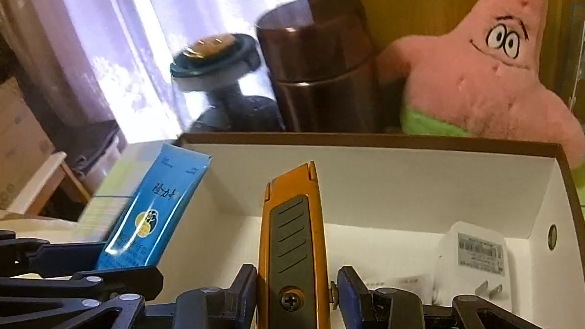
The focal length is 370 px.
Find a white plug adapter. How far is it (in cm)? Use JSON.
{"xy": [471, 264], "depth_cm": 25.9}
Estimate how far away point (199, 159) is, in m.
0.209
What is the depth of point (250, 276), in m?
0.126
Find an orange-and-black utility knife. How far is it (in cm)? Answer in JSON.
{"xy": [294, 264], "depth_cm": 13.7}
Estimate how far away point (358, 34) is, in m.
0.315
